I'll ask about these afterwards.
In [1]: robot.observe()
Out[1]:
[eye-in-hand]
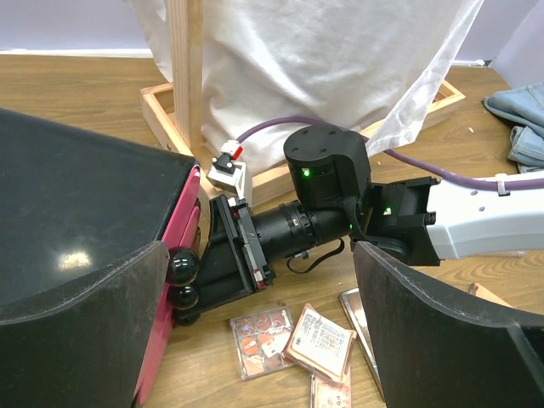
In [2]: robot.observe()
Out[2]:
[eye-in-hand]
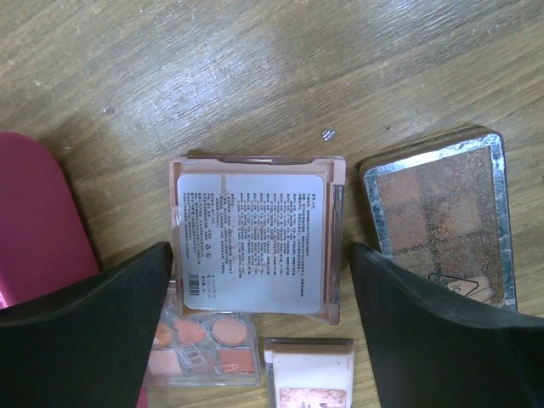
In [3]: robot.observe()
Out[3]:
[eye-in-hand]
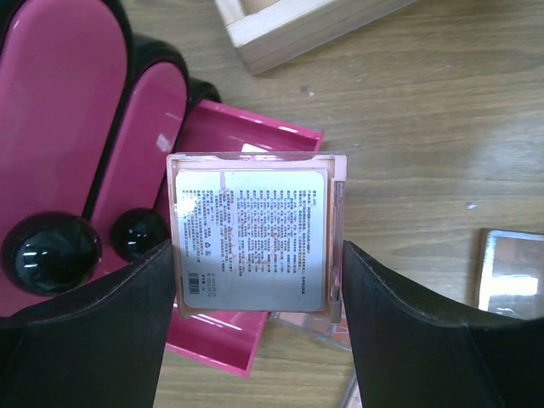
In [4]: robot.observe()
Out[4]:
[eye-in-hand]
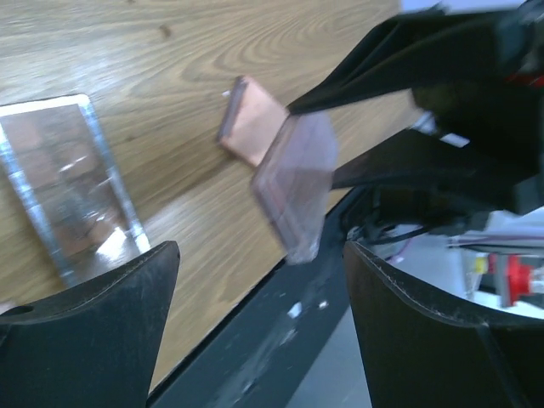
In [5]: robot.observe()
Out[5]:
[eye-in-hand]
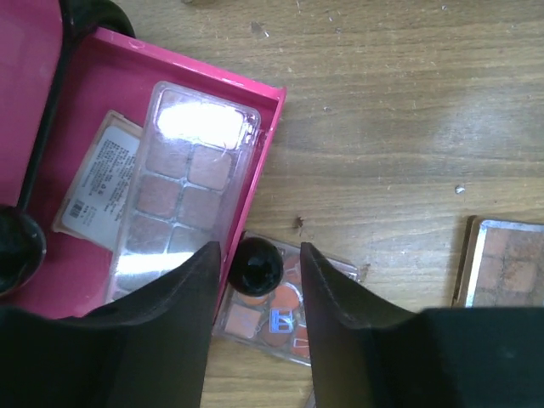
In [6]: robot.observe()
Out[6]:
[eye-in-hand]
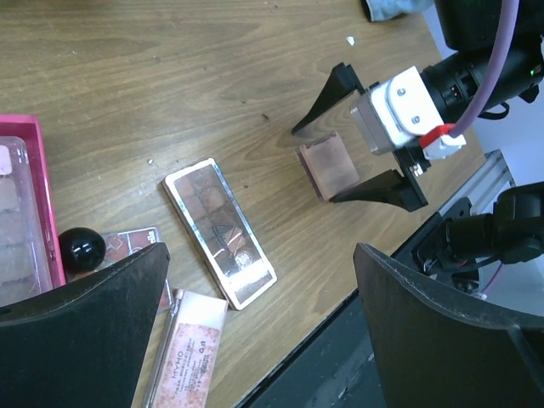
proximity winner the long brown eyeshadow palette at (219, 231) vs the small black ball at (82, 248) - The small black ball.
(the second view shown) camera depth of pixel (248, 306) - 14 cm.
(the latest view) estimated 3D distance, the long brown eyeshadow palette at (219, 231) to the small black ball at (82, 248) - 11 cm.
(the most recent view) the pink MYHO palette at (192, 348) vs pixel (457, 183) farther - Pixel (457, 183).
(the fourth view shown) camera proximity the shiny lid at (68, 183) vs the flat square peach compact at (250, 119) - The shiny lid.
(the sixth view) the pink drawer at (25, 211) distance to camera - 20 cm.
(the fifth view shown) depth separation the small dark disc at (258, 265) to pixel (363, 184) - 3 cm.
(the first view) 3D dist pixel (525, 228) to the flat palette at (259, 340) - 28 cm.
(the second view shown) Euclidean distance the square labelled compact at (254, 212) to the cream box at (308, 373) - 10 cm.
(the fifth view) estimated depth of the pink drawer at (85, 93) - 16 cm.
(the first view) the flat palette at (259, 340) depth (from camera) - 37 cm.
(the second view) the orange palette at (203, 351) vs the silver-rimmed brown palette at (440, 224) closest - The silver-rimmed brown palette.
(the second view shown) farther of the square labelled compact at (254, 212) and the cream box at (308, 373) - The cream box.
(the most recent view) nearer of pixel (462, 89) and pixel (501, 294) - Pixel (462, 89).
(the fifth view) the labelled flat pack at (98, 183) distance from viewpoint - 17 cm.
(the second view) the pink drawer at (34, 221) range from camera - 13 cm.
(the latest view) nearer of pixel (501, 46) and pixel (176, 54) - Pixel (501, 46).
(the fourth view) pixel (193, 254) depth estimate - 26 cm.
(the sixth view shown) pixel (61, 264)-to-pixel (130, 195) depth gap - 6 cm.
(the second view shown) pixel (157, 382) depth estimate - 19 cm.
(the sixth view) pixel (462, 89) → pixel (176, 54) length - 25 cm.
